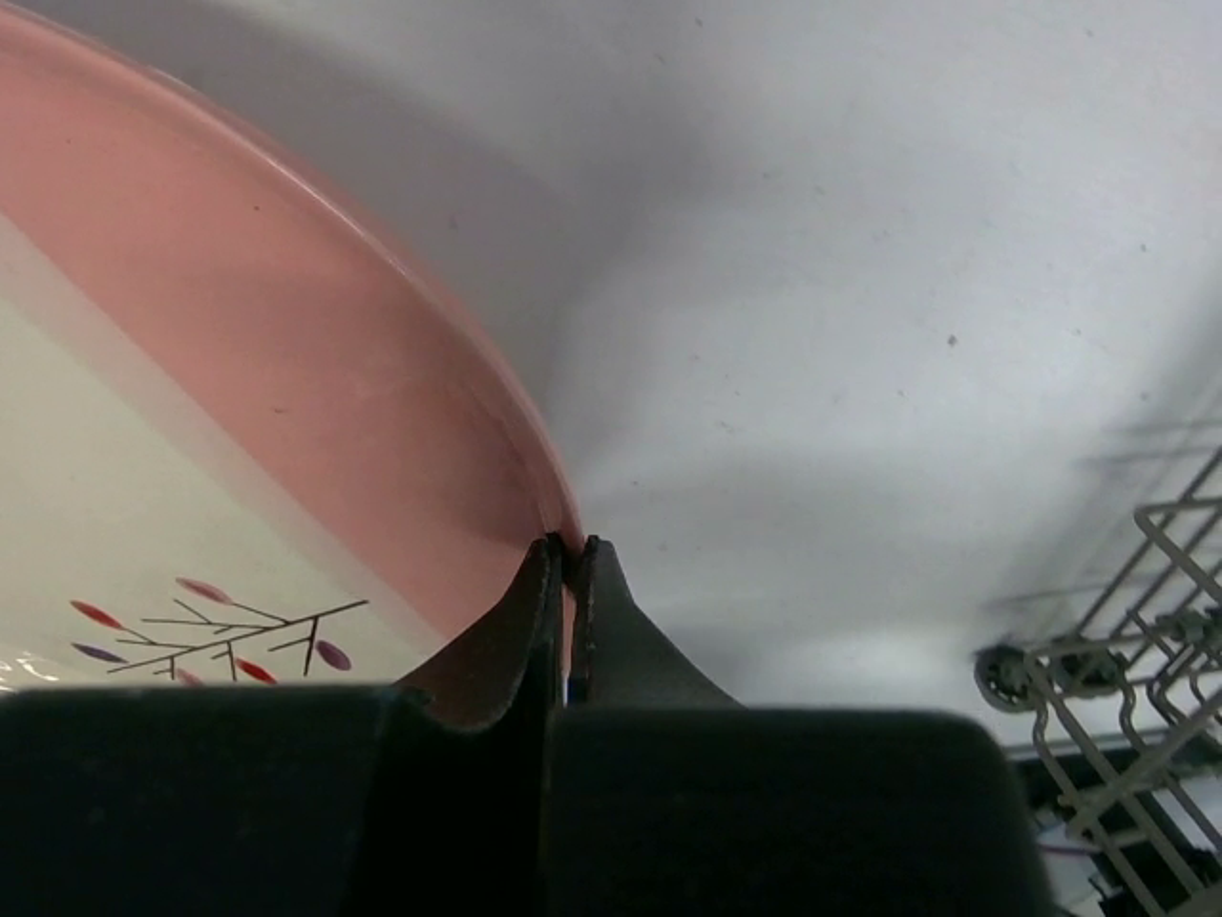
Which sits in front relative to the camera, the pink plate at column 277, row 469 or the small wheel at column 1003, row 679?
pink plate
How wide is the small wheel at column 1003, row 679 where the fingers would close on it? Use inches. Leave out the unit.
0.9
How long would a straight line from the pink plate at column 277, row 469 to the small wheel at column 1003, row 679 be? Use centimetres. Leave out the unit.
36.1
